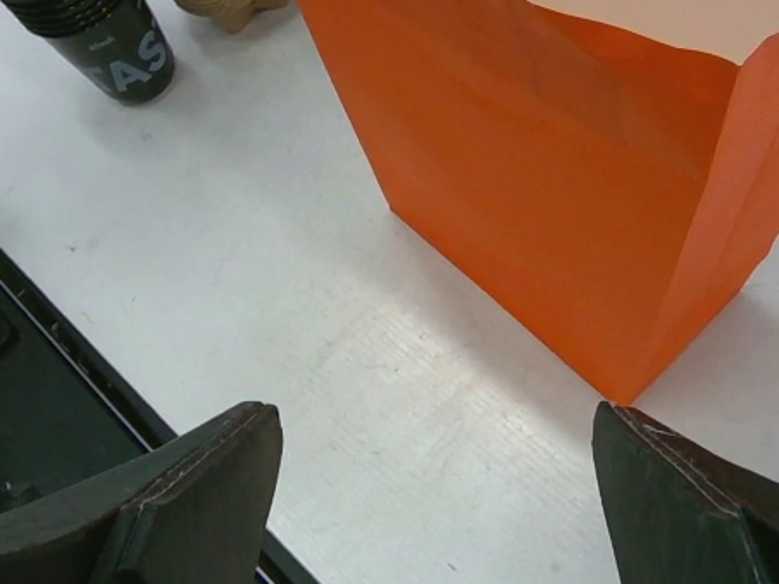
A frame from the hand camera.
Question: left or right to line up w/ the paper bag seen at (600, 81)? Answer in JSON.
Answer: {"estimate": "right"}

Question: From the fingertips, how far forward (along the gripper axis) is the paper bag (cm)? Answer in JSON.
Answer: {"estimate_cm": 8.4}

